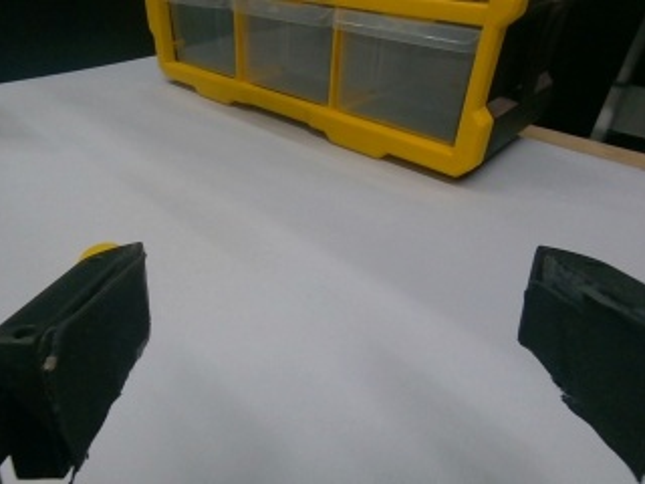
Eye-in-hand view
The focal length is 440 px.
**Question:** Please estimate how far the point at column 248, row 390 lies from the cabinet located at column 337, row 69. (Unit: centimeters)
**Answer:** It comes to 28.1 centimeters.

**Question:** distance camera the cabinet located at column 337, row 69
(Unit: centimeters)
**Answer:** It's about 36.7 centimeters away.

**Question:** Let me know the depth of the point at column 621, row 186. (Unit: centimeters)
**Answer:** Close to 34.8 centimeters.

**Question:** Camera-wise, the point at column 285, row 410 or the point at column 577, row 311, which is closer?
**Answer:** That would be the point at column 577, row 311.

**Question:** What's the camera depth reading for the point at column 248, row 390, in centimeters?
**Answer:** 17.9 centimeters, roughly.

**Question:** Need depth of the point at column 27, row 47 from the camera. (Unit: centimeters)
**Answer:** It's about 52.6 centimeters away.

**Question:** How far does the camera sit from the point at column 317, row 57, in centimeters?
**Answer:** Roughly 37.5 centimeters.

